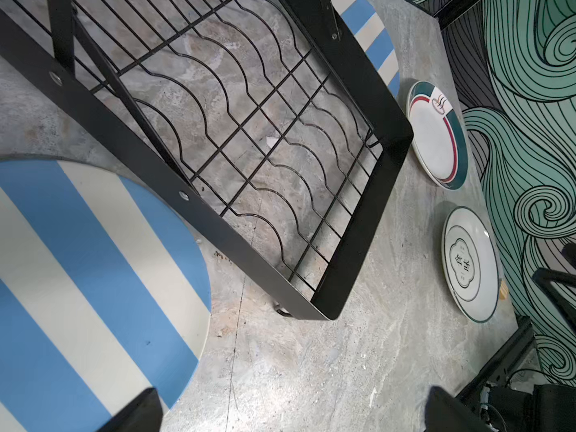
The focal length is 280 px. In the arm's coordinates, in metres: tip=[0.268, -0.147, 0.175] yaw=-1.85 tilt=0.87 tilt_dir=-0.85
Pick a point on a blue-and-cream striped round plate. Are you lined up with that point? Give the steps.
Blue-and-cream striped round plate: pixel (60, 294)
Where the gripper would land if it went straight down: (185, 349)
Error right in the image ≈ -0.086 m
Error up in the image ≈ 0.039 m
Image right, in the arm's axes = (cos(yaw), sin(yaw)) = (cos(-1.85), sin(-1.85)) = (-0.276, -0.961)
Image up, in the arm's axes = (-sin(yaw), cos(yaw)) = (0.961, -0.276)
Move = error right · image right + error up · image up = -0.086 · (-0.276, -0.961) + 0.039 · (0.961, -0.276) = (0.061, 0.072) m
Target = tip + move = (0.268, -0.147) + (0.061, 0.072) = (0.329, -0.075) m
Distance to move = √(0.061² + 0.072²) = 0.094 m
Lined up (within 0.02 m)? 0.094 ≥ 0.02, so no
